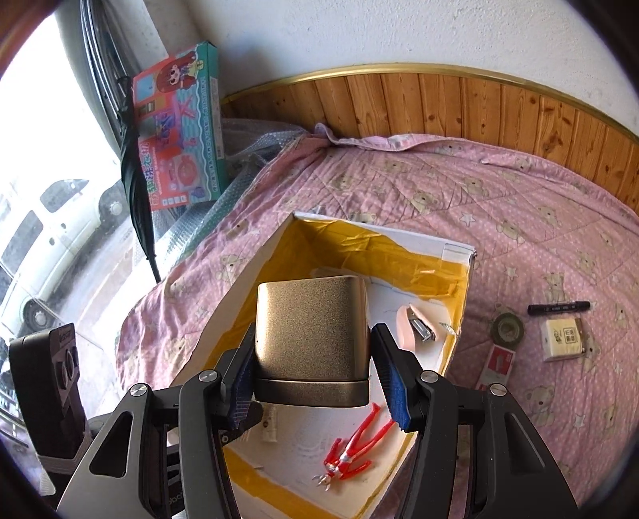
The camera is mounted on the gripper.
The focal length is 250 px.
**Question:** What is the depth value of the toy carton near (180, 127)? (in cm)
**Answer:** About 53.0 centimetres from the camera.

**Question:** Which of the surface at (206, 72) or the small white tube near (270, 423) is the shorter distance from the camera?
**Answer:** It's the small white tube near (270, 423).

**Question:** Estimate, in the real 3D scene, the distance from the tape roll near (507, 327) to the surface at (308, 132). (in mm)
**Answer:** Somewhere around 653 millimetres.

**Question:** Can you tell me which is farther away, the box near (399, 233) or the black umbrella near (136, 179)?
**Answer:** The farther one is the black umbrella.

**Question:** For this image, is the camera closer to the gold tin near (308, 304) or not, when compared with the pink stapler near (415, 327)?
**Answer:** yes

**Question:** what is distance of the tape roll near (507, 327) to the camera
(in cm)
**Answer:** 23.8 centimetres.

